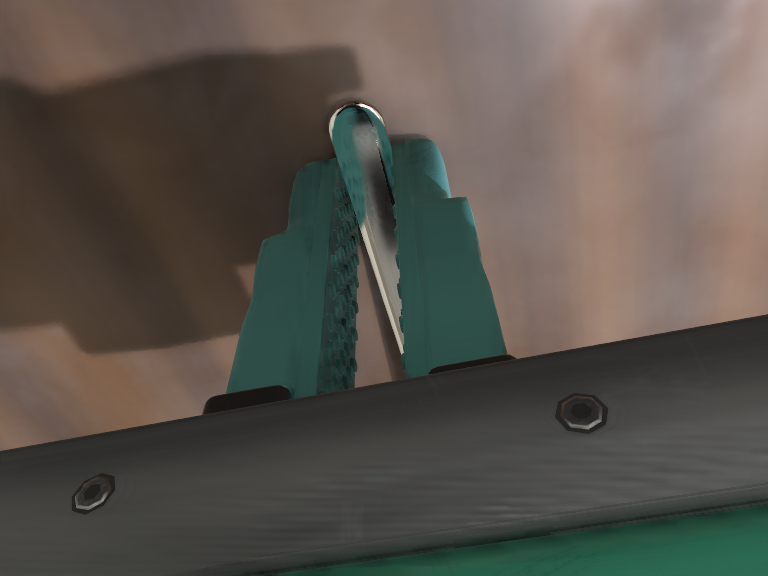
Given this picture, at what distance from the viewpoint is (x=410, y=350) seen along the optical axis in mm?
90

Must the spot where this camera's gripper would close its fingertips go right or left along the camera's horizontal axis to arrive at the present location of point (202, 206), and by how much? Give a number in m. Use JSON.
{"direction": "left", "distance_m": 0.042}

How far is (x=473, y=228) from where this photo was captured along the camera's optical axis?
4.32 inches

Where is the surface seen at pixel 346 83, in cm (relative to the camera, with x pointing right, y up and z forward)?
(-0.8, 4.4, 13.6)

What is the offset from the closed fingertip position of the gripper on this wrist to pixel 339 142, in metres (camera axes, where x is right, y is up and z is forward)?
(-0.008, 0.009, -0.009)

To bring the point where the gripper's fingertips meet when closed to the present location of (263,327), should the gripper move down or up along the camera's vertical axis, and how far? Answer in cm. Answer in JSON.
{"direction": "down", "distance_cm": 3.1}

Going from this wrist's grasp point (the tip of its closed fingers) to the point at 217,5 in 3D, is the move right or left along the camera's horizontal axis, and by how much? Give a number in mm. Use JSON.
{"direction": "left", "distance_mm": 31}

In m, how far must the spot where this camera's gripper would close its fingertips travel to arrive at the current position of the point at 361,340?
0.052

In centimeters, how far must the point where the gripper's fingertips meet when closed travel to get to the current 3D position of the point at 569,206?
4.9

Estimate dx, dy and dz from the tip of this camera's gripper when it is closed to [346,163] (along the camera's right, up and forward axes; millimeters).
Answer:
(-6, 5, -6)

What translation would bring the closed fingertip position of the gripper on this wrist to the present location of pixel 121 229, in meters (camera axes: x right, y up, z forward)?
(-0.064, -0.009, 0.007)

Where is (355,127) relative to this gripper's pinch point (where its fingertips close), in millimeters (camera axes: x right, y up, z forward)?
(-4, 11, -12)

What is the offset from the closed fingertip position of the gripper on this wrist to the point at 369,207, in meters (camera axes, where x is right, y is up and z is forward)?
(-0.001, -0.005, 0.001)

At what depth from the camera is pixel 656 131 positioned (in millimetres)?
145

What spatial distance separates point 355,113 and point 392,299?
1.99 inches

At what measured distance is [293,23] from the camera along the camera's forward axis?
5.04 inches

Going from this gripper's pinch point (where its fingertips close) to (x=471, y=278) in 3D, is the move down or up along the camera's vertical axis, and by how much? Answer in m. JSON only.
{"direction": "down", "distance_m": 0.023}

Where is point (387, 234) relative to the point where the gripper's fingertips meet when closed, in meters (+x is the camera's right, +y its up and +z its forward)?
(0.003, -0.011, 0.005)
